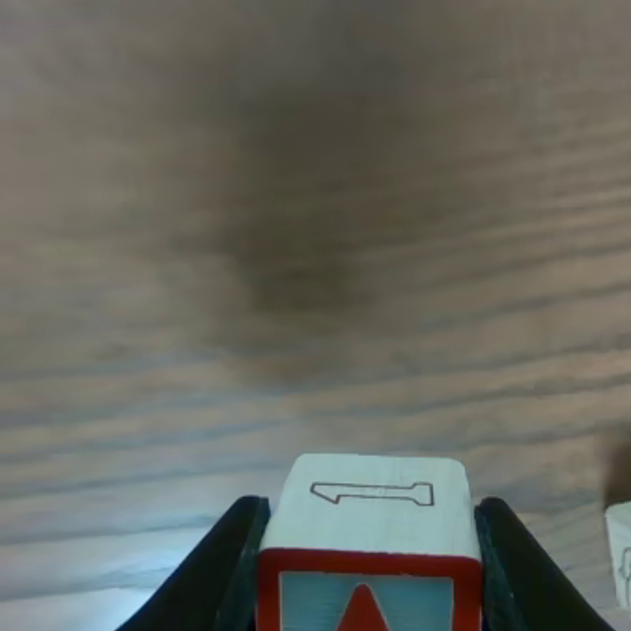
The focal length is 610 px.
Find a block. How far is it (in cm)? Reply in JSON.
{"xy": [368, 549], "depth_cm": 7.6}
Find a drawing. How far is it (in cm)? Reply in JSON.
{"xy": [415, 493], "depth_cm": 9.1}
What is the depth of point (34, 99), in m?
0.17
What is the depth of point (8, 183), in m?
0.17
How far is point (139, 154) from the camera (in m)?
0.17
